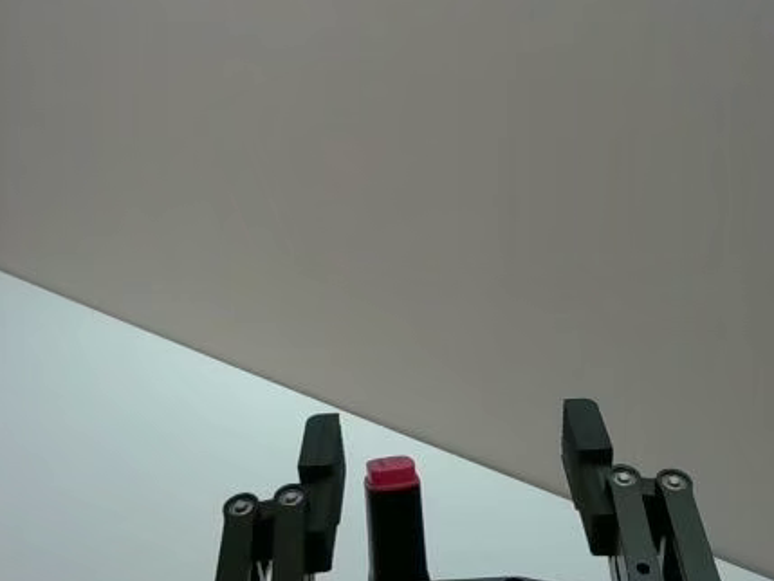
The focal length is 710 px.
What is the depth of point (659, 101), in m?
0.372
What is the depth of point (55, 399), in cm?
52.6
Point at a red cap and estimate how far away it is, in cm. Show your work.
Pixel: (390, 475)
Edge pixels: (367, 474), (415, 474)
Apparent size = 415 - 367 = 48 px
Physical size ≈ 1.3 cm
Distance from the camera = focal length × physical size / apparent size = 710 × 1.3 / 48 = 19.2 cm
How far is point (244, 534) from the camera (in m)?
0.132
